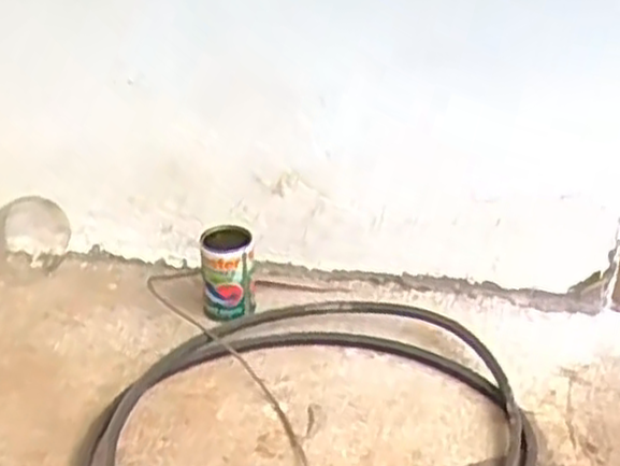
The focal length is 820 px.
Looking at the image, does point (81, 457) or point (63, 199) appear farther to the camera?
point (63, 199)

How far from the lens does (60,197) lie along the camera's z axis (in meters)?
0.931

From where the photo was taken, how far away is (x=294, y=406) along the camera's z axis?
29.17 inches

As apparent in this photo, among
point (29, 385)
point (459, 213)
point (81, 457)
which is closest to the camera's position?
point (81, 457)

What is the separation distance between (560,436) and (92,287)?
1.649 ft

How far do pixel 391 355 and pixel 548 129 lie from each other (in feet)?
0.877

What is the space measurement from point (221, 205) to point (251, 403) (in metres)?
0.243

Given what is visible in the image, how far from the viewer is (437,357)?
0.789 m

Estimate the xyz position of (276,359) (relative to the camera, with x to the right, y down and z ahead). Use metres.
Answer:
(-0.032, 0.123, 0.797)

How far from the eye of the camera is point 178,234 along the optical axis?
92.1 centimetres

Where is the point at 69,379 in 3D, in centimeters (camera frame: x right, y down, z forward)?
(-22.0, 13.4, 77.0)

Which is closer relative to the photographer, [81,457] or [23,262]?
[81,457]

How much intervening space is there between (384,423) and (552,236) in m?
0.314

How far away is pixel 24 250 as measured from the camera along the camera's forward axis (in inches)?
37.44

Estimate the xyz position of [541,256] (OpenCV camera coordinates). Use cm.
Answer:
(26.6, 2.7, 92.5)

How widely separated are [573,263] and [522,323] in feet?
0.398

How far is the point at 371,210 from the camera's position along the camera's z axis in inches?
34.84

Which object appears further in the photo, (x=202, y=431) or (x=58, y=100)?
(x=58, y=100)

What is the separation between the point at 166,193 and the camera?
0.905 m

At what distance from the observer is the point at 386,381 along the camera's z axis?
775mm

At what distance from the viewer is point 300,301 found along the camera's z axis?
0.878 m

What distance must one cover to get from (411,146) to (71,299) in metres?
0.390

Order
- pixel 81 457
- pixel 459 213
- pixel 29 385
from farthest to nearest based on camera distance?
pixel 459 213, pixel 29 385, pixel 81 457
